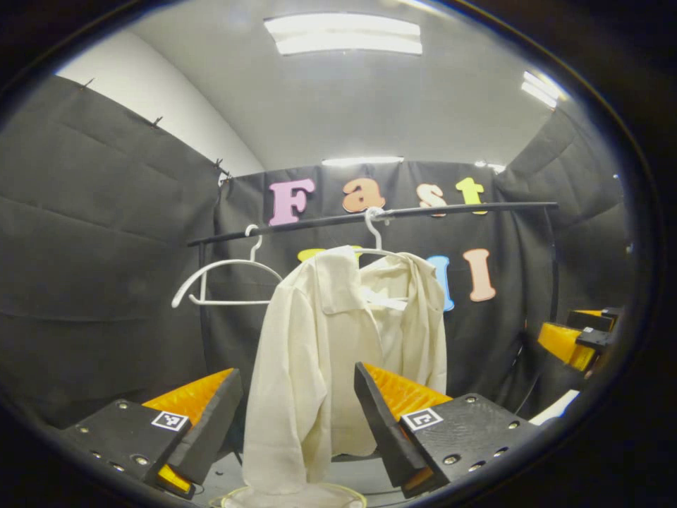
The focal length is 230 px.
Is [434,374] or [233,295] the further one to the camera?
[233,295]

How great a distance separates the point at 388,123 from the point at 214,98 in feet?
6.511

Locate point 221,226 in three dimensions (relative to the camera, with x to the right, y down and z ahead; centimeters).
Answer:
(-66.7, -18.3, 115.9)

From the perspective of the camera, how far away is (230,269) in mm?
1035

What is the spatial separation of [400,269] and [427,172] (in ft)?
3.290

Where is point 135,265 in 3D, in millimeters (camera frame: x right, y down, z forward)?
(-777, 49, 607)

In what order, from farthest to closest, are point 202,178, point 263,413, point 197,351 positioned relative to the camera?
point 202,178
point 197,351
point 263,413

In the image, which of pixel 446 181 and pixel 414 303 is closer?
pixel 414 303

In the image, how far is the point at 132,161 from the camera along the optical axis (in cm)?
59.6

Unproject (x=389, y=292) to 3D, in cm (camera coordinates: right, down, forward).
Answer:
(10.9, 9.0, 45.8)

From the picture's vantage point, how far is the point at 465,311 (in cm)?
88.1

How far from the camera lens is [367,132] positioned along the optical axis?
2378 millimetres

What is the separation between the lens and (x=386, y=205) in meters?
1.161

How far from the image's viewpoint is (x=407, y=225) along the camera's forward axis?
1.105m

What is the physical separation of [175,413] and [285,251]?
41.88 inches

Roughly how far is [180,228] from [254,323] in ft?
2.112

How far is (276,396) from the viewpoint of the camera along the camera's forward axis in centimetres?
24.2

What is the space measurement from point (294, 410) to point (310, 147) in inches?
116.07

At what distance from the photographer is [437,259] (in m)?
1.002

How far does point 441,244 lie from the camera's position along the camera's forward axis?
102.4cm

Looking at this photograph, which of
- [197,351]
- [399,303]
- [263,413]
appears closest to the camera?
[263,413]

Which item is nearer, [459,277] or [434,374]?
[434,374]

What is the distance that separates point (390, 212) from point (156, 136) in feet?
4.046
